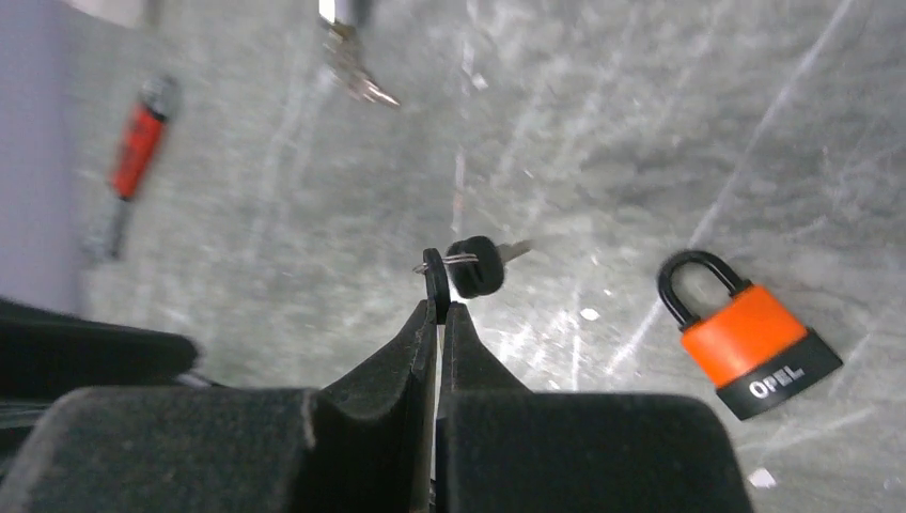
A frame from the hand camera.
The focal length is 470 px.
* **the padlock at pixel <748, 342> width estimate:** 4.2 cm
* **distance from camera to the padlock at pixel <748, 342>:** 19.0 cm
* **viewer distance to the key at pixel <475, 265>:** 15.1 cm
